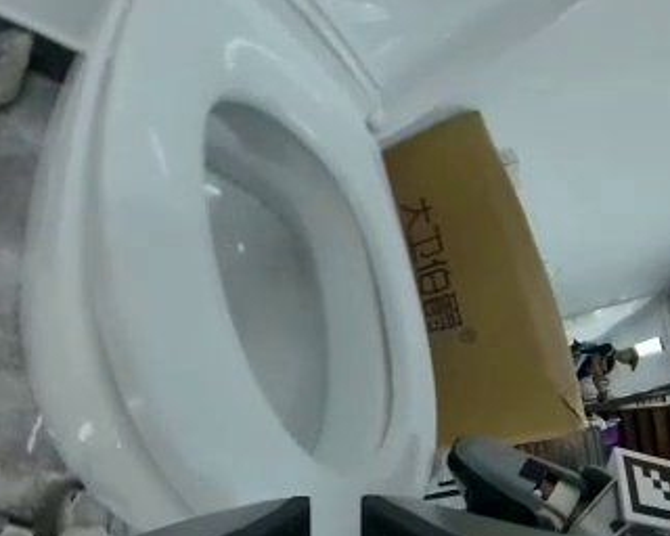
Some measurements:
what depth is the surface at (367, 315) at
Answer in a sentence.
The surface at (367, 315) sits about 0.348 m away.
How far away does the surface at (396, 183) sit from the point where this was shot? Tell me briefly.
Around 0.841 m.
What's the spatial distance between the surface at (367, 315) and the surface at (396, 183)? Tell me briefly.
0.580 m
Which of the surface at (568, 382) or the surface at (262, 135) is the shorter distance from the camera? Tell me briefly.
The surface at (262, 135), I think.
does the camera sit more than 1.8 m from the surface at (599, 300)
yes
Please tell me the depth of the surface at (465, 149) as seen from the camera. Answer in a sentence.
It's 0.765 m away.
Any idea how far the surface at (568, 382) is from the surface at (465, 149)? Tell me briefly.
Roughly 0.581 m.
